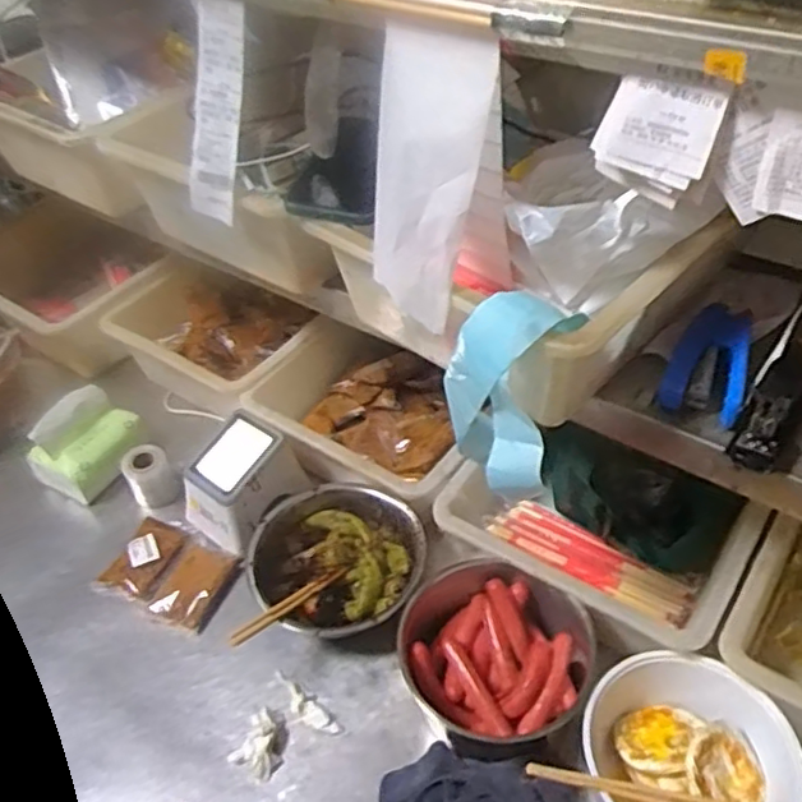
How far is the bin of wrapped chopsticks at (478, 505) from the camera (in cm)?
77.8
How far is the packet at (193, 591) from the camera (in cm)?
82.8
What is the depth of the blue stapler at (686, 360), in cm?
58.4
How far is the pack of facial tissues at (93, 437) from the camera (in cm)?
94.2
